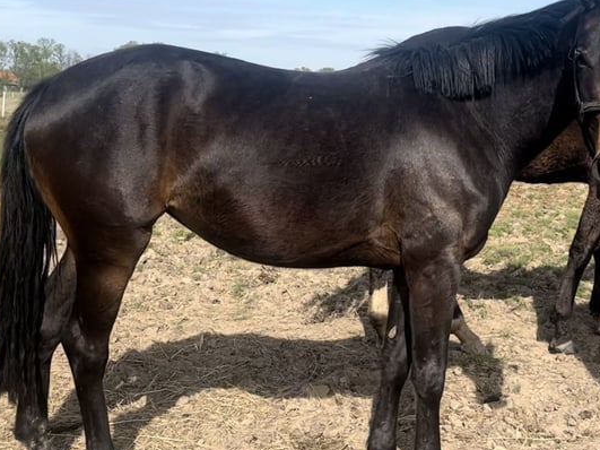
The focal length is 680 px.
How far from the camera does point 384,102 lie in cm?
344

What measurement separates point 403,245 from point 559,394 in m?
2.28

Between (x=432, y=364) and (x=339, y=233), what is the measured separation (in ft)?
2.64

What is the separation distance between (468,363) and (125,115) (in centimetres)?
338

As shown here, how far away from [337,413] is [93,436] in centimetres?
163

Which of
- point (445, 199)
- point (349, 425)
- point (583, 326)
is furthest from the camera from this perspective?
point (583, 326)

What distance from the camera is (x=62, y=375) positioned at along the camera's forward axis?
5.14m

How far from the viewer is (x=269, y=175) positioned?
332 cm

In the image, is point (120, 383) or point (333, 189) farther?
point (120, 383)

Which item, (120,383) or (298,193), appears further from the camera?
(120,383)

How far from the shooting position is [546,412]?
15.0ft

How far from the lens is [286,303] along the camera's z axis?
22.4 ft

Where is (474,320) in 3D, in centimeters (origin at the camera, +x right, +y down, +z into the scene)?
(162, 89, 630)

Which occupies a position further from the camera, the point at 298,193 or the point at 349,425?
the point at 349,425

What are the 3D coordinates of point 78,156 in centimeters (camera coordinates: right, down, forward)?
(-106, -33, 333)

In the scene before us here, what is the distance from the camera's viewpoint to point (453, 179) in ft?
10.9

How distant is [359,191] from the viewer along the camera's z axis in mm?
3345

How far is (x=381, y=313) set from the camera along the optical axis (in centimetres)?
506

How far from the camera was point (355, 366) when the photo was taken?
208 inches

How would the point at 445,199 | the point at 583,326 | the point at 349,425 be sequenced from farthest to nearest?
the point at 583,326
the point at 349,425
the point at 445,199

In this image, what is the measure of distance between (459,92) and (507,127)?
1.03ft

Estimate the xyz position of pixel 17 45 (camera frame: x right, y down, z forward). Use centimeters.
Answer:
(-930, -591, 2279)

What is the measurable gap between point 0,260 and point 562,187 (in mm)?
11273
